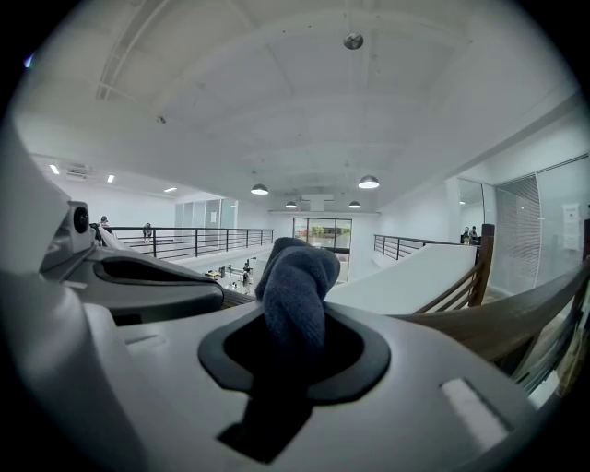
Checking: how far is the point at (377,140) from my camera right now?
Roughly 299.8cm from the viewpoint.
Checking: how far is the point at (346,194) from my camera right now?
Roughly 676.1cm from the viewpoint.
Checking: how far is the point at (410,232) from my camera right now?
Roughly 344.1cm from the viewpoint.
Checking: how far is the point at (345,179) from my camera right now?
Roughly 530.1cm from the viewpoint.
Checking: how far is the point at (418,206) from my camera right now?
Roughly 304.0cm from the viewpoint.
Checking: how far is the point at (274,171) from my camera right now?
Roughly 505.1cm from the viewpoint.
